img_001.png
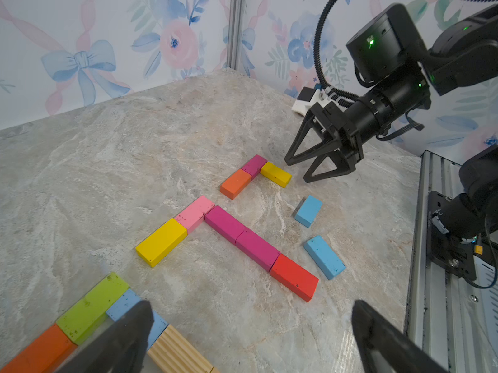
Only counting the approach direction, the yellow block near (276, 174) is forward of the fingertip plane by 317 millimetres.
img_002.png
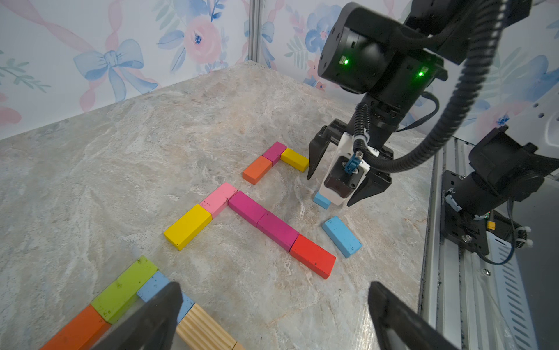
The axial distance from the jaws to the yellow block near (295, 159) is 316 millimetres.
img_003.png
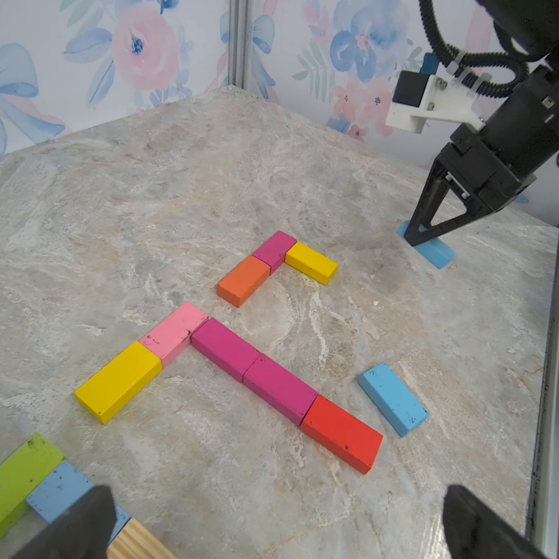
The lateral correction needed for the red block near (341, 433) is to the right.
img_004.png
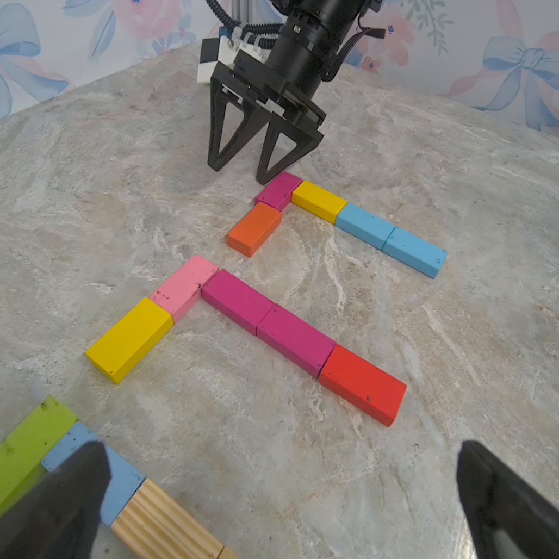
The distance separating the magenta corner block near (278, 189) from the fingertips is 340 millimetres.
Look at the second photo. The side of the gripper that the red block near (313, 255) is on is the right.
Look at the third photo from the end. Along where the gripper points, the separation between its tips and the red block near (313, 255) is 136 millimetres.
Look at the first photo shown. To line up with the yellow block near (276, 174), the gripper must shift right.
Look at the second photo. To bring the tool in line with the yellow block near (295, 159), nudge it right.
